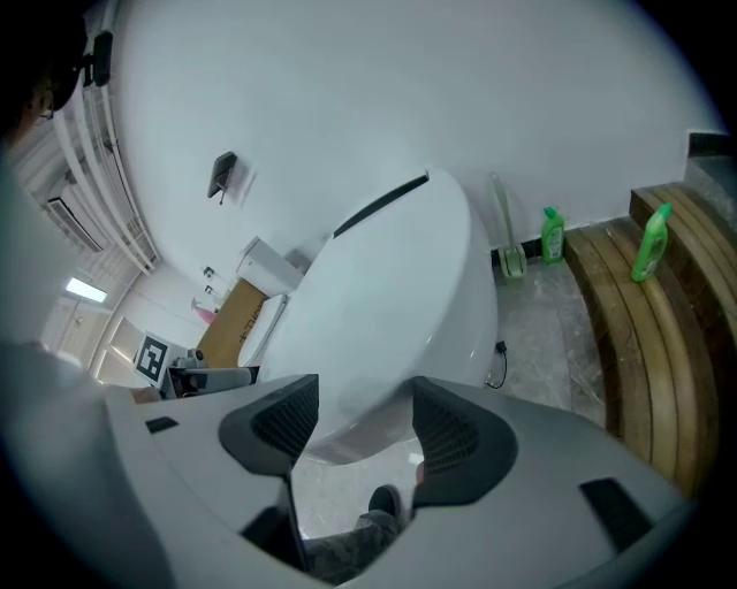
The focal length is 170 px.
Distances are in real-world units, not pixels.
[request] What is the distance between the point at (x=221, y=353) and the point at (x=299, y=428), measured point to point?
[reply] About 117.0 cm.
[request] What is the depth value of the point at (x=357, y=162)?
[reply] About 50.8 cm.
[request] What distance is there between the point at (x=476, y=153) and the point at (x=236, y=360)?
[reply] About 147.7 cm.
[request] Compute the norm of the vector from the point at (x=357, y=162) to the point at (x=473, y=189).
[reply] About 39.3 cm.
